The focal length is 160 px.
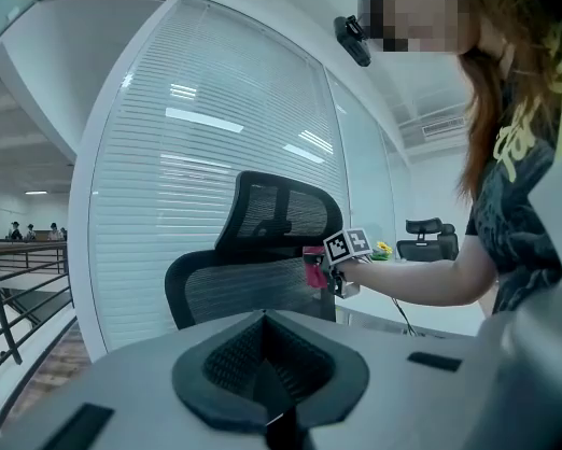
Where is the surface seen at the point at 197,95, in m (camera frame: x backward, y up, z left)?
(-0.416, 0.444, 0.268)

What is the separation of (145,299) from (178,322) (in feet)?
0.462

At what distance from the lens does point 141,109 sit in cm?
30.0

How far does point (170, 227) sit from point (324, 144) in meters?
0.849

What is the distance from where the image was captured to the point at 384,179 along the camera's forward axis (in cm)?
148.1

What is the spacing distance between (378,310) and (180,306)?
0.573m

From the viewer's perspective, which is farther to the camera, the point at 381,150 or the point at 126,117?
the point at 381,150

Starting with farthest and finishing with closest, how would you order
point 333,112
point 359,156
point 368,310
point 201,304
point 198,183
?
1. point 359,156
2. point 333,112
3. point 368,310
4. point 198,183
5. point 201,304

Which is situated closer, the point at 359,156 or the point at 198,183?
the point at 198,183

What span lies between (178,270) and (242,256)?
154 mm

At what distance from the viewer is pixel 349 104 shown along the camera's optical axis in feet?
3.795

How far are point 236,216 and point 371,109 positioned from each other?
2180 millimetres

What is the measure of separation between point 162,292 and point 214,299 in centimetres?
14.5

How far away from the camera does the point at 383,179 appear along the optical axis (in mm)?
1451

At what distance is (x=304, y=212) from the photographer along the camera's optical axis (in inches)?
17.01

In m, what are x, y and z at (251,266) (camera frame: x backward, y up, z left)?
(-0.399, -0.106, 0.074)

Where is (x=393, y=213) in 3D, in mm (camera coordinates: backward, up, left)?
(-1579, 119, -1197)

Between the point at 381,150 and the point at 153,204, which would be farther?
the point at 381,150

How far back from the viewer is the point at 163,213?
1.125ft

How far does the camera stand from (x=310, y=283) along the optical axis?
0.479m

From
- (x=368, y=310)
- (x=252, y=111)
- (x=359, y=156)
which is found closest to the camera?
(x=368, y=310)

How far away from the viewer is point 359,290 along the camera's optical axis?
39.6cm

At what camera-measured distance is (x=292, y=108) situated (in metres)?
0.713
